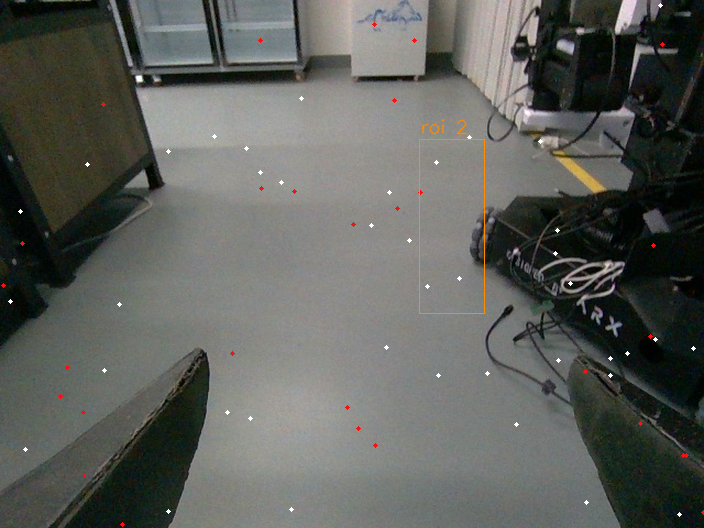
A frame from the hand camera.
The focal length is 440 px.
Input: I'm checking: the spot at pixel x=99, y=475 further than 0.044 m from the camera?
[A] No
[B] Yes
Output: [B]
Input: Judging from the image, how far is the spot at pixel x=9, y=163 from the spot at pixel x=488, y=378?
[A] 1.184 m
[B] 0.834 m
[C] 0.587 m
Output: [A]
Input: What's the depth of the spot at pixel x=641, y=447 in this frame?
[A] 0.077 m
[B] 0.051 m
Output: [A]
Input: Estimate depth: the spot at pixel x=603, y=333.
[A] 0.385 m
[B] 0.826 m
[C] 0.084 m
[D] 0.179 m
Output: [B]
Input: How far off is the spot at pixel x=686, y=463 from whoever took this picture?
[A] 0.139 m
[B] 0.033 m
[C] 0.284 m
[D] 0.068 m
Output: [D]
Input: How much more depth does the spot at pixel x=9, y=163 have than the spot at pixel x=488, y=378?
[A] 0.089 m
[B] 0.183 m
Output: [B]
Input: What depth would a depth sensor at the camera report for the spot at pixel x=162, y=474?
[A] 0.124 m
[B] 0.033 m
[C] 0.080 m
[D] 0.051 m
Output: [C]
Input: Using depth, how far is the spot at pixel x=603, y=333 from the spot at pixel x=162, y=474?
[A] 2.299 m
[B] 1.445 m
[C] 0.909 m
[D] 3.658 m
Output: [C]
